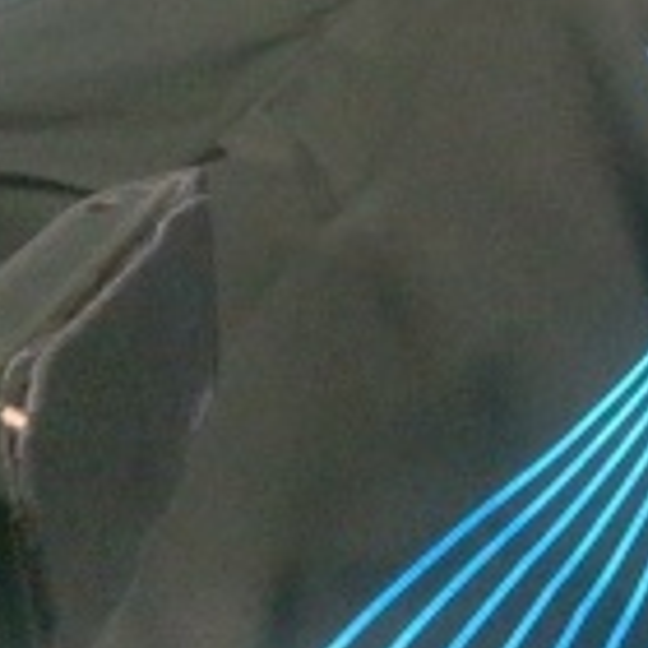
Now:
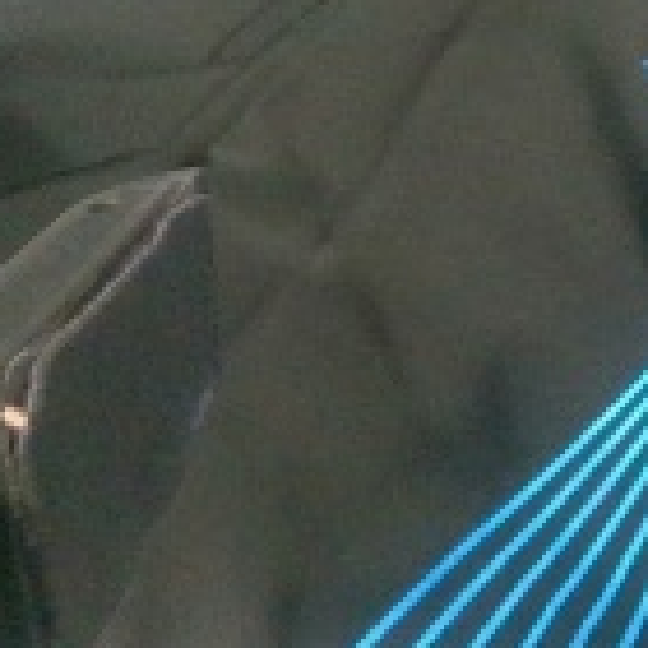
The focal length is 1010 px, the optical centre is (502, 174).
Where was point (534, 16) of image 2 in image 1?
[533, 10]
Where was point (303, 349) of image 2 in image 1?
[302, 338]
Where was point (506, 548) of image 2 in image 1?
[503, 536]
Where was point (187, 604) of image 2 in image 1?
[186, 589]
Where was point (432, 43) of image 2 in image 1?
[432, 36]
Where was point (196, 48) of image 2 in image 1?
[196, 39]
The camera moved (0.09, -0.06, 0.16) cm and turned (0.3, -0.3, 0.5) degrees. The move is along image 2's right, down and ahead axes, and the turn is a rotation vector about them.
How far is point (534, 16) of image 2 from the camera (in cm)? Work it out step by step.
Same point in image 1: (533, 10)
Lens distortion: small
Corrected for the turn = (533, 10) rotated by (-0.3, 0.3, -0.5) degrees = (537, 15)
Shift in x = 537 - 534 = 3 px, too small to triangulate
Depth by eye: about 26.9 cm
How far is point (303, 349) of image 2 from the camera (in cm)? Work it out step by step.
Same point in image 1: (302, 338)
Lens distortion: small
Corrected for the turn = (302, 338) rotated by (-0.3, 0.3, -0.5) degrees = (309, 345)
Shift in x = 309 - 303 = 6 px, too small to triangulate
Depth by eye: about 21.8 cm
